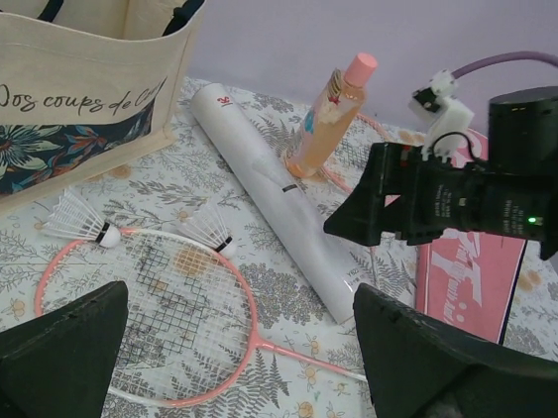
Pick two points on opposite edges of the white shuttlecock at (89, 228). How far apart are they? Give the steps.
True size: about 7.9 cm
Opposite edges: (53, 207), (116, 245)
Size in the image = sqrt((116 - 53)^2 + (245 - 207)^2) = 74 px
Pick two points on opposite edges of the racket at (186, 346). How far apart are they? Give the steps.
True size: about 18.5 cm
Opposite edges: (140, 402), (244, 279)
Size in the image = sqrt((244 - 140)^2 + (402 - 279)^2) = 161 px
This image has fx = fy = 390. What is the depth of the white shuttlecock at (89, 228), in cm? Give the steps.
Depth = focal length * true size / size in the image = 390 * 7.9 / 74 = 41.6 cm
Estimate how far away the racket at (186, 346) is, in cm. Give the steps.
Depth = focal length * true size / size in the image = 390 * 18.5 / 161 = 44.8 cm
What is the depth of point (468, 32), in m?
0.66
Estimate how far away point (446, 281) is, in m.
0.60
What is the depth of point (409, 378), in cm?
9.9
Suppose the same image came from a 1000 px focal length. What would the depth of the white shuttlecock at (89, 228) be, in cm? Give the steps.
Depth = focal length * true size / size in the image = 1000 * 7.9 / 74 = 106.8 cm
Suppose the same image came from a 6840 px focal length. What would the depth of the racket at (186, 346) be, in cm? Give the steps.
Depth = focal length * true size / size in the image = 6840 * 18.5 / 161 = 786.0 cm
